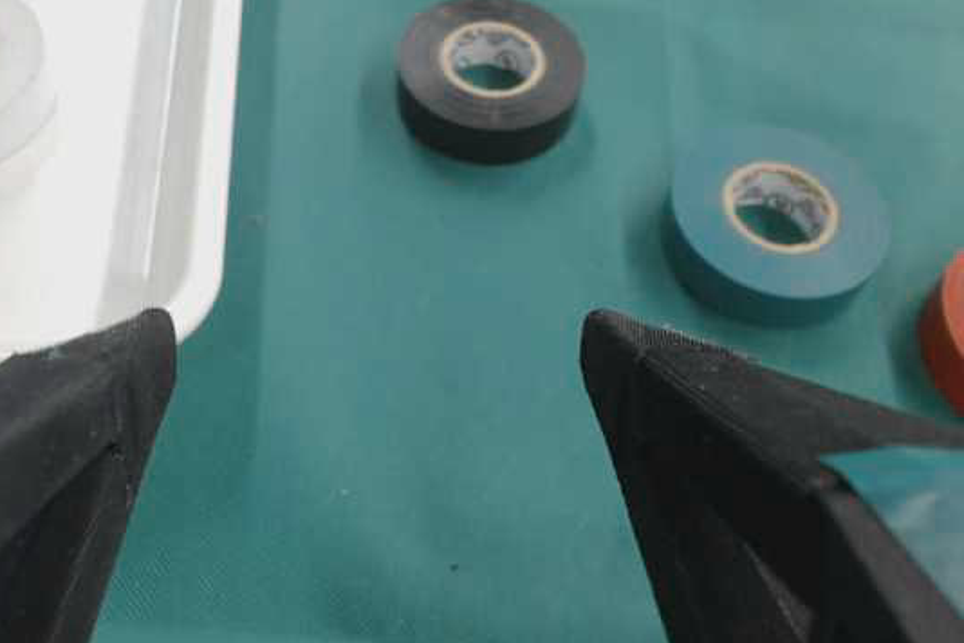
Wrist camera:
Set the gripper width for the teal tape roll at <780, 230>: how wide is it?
0.071 m
